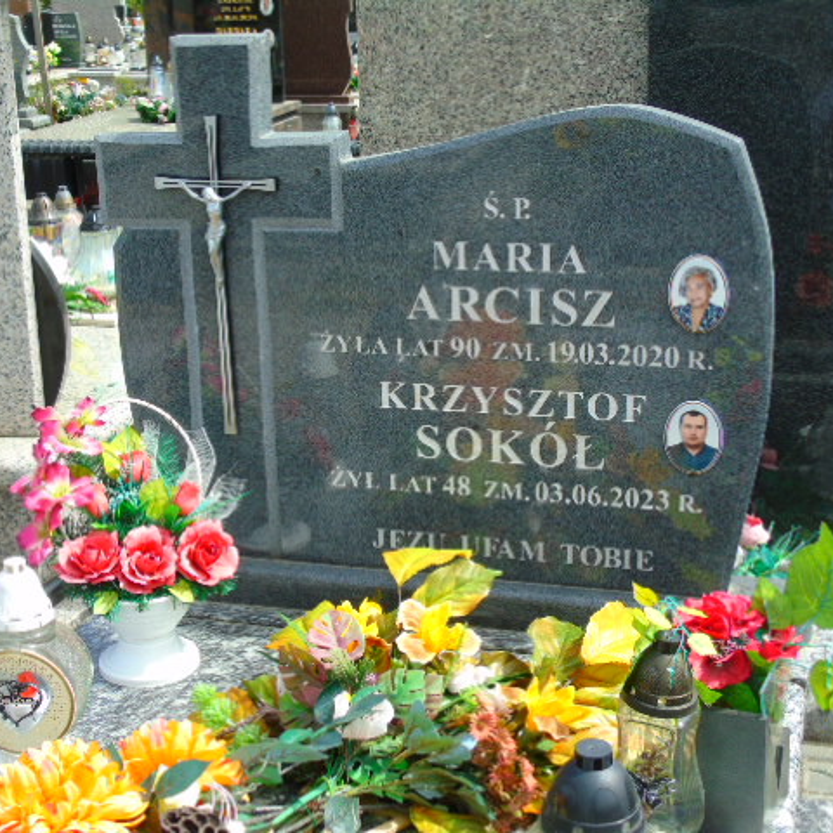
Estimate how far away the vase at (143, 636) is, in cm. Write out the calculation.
Edge pixels: (99, 656), (200, 656)
Real size ≈ 14.2 cm
Apparent size = 200 - 99 = 101 px
Focal length ≈ 1470 px
Distance from the camera = focal length × real size / apparent size = 1470 × 14.2 / 101 = 206.7 cm
